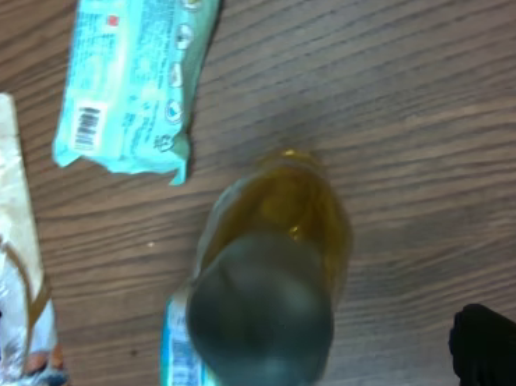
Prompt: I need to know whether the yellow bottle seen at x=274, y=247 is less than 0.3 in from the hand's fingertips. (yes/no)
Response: no

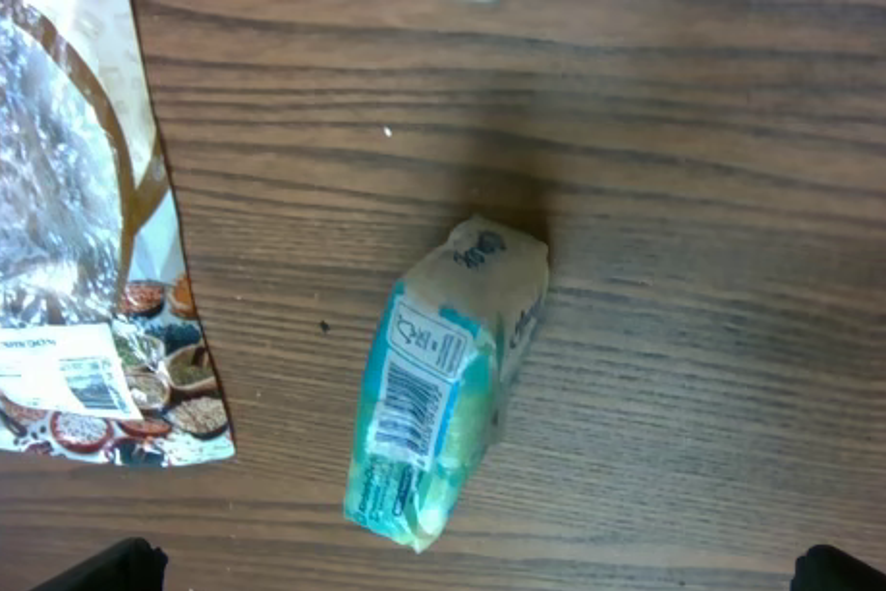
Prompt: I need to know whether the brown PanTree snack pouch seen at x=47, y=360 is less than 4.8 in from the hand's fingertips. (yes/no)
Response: no

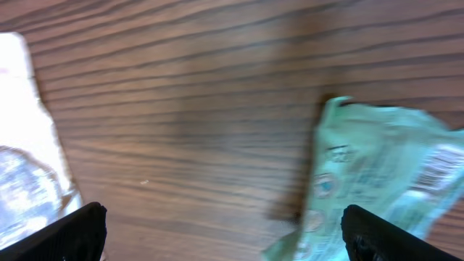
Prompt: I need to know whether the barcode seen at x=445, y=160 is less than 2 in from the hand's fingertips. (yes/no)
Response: no

